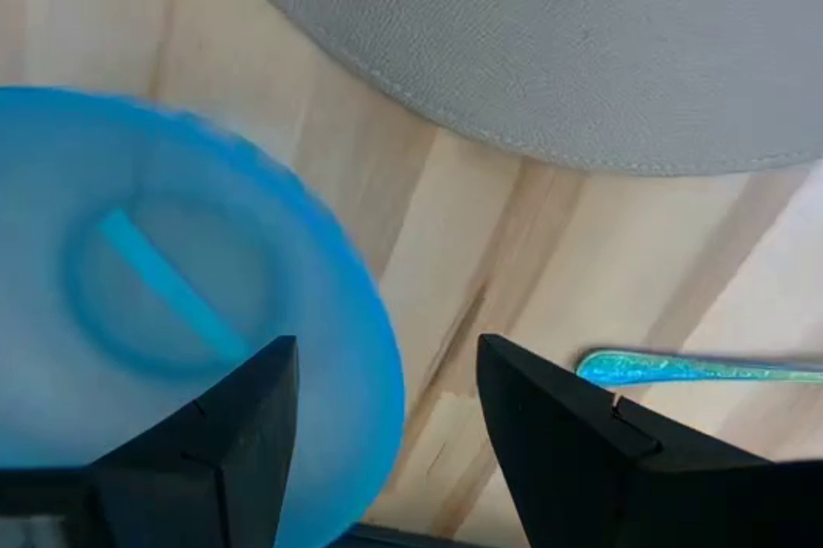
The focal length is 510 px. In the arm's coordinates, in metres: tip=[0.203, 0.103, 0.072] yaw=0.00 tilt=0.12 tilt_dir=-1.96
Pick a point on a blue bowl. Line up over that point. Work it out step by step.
Blue bowl: pixel (90, 295)
Where the gripper would land: (389, 223)
Error right in the image ≈ -0.113 m
Error up in the image ≈ -0.028 m
Image right, in the arm's axes = (cos(yaw), sin(yaw)) = (cos(0.00), sin(0.00)) = (1.000, 0.000)
Image up, in the arm's axes = (-sin(yaw), cos(yaw)) = (0.000, 1.000)
Move = error right × image right + error up × image up = -0.113 × (1.000, 0.000) + (-0.028) × (0.000, 1.000) = (-0.113, -0.028) m
Target = tip + move = (0.203, 0.103) + (-0.113, -0.028) = (0.090, 0.075) m
Length of the move = √((-0.113)² + (-0.028)²) = 0.116 m
Lined up before the move (within 0.02 m)? 0.116 ≥ 0.02, so no
